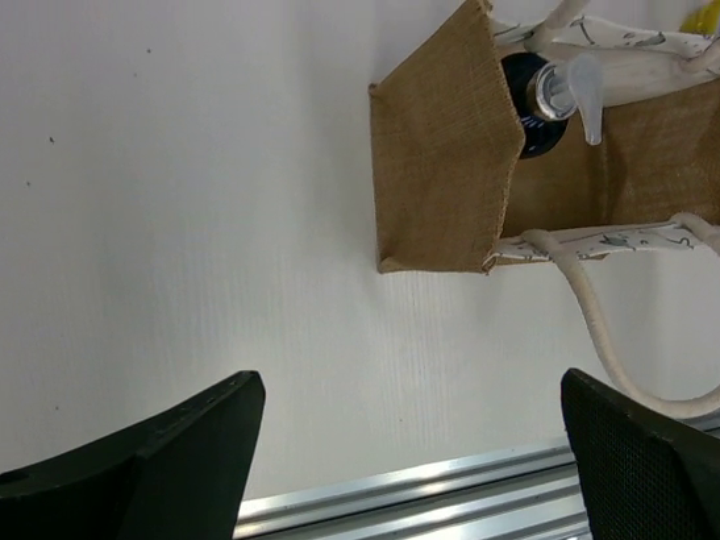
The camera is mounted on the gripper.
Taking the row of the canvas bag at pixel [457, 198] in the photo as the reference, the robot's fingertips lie below it.
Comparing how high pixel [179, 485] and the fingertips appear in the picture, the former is lower.
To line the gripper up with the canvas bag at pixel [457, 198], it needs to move 1 inch to the right.
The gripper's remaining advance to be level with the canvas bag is 6 inches.
